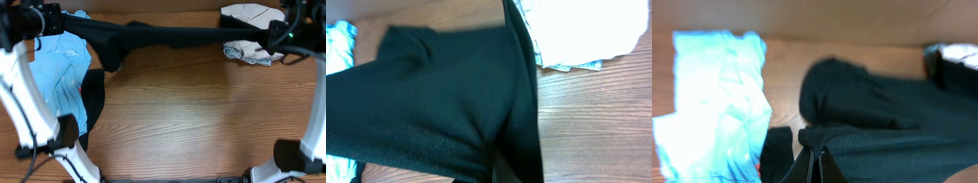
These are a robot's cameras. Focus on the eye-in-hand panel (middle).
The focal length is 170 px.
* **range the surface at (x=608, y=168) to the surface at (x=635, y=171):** 0.050 metres
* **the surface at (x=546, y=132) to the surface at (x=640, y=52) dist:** 0.286 metres
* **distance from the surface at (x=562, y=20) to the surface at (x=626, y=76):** 0.199 metres
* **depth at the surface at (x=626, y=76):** 0.382 metres
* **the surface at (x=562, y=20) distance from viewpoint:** 0.365 metres
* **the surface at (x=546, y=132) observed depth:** 0.419 metres
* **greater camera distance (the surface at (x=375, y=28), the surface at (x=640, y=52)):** the surface at (x=375, y=28)
